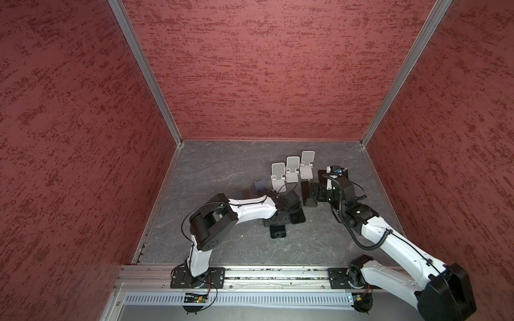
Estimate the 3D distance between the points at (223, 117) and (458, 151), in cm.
103.5
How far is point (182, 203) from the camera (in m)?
0.962
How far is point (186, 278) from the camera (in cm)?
69.9
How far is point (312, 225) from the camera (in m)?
0.895
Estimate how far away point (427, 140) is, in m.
0.795
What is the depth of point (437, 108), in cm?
75.2
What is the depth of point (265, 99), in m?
1.027
